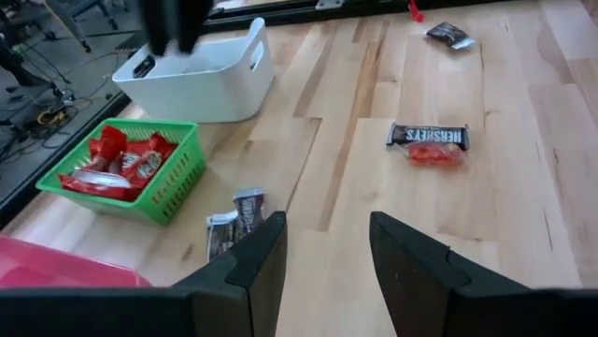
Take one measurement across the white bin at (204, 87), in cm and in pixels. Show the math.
True size ≈ 20.1 cm
Edge pixels: (129, 98), (272, 63)
Size in the image = √((272 − 129)² + (98 − 63)²) = 147 px
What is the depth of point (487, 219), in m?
0.24
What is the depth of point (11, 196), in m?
0.38
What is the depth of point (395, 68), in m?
0.41
